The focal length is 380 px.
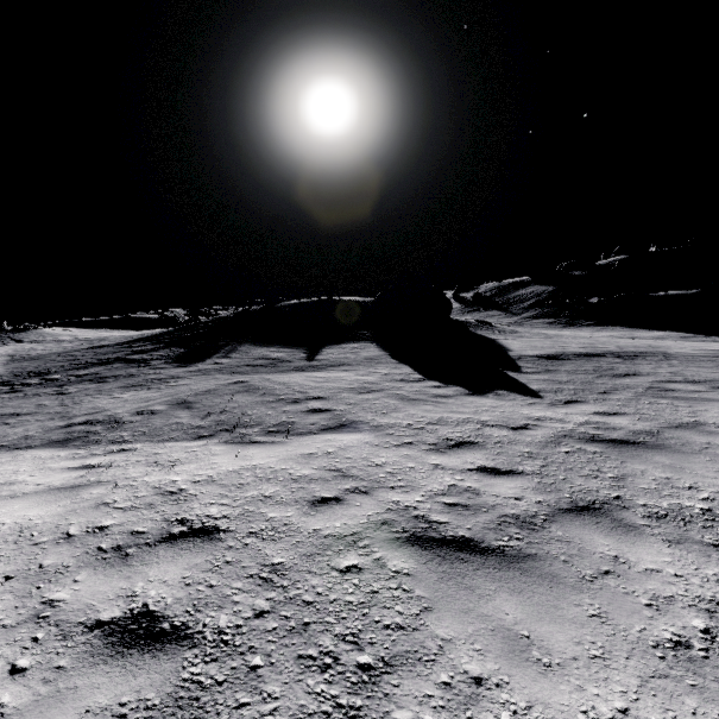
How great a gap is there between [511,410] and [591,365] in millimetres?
6914

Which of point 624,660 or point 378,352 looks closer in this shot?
point 624,660

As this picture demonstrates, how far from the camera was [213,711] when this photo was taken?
1897 millimetres

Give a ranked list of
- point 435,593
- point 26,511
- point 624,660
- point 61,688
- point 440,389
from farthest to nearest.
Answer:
point 440,389
point 26,511
point 435,593
point 624,660
point 61,688

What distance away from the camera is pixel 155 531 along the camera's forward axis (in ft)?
11.2

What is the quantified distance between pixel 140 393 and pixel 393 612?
11642 mm

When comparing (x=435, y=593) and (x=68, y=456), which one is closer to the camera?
(x=435, y=593)

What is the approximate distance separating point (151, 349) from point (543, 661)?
2302cm

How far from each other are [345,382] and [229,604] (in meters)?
8.87

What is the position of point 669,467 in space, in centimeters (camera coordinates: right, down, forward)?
(408, 144, 507)

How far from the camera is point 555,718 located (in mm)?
1925

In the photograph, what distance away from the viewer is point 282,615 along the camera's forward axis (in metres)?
2.52

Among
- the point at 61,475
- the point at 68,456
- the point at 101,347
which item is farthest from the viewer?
the point at 101,347

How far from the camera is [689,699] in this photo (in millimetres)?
2034

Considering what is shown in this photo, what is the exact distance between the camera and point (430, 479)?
4710 mm

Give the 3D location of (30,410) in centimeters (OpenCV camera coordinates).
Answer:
(-1013, 160, 1145)

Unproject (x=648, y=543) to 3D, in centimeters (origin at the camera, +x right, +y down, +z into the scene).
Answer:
(261, 167, 346)

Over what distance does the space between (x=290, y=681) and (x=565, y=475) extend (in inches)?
163

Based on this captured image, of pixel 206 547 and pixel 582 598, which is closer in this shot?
pixel 582 598

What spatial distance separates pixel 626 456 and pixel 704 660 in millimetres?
3629

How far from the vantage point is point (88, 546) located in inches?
124

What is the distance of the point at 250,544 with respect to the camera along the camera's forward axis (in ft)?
10.7

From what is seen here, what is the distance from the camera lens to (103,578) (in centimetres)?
279
